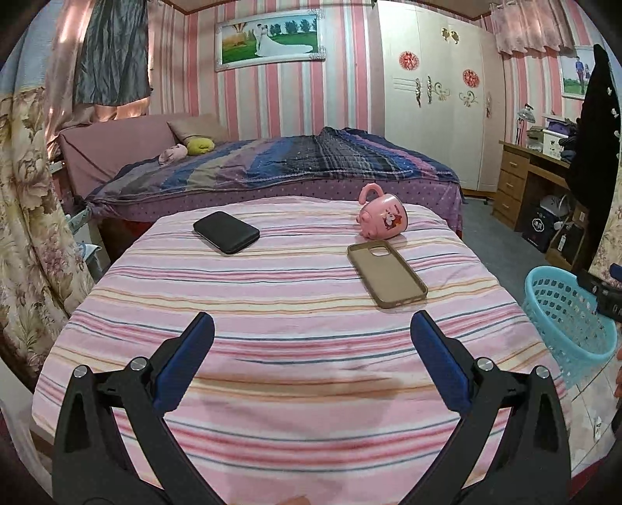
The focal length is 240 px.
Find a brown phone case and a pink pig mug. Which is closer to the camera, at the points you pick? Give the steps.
Brown phone case: pixel (387, 274), depth ≈ 33.9 cm
Pink pig mug: pixel (383, 218), depth ≈ 40.0 cm
Depths: 33.9 < 40.0
Answer: brown phone case
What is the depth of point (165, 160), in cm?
151.4
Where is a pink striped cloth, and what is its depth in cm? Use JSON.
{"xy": [272, 350], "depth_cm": 23.7}
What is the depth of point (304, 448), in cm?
14.2
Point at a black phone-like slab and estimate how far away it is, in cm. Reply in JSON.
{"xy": [226, 232], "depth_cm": 45.1}
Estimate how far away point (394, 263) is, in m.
0.359
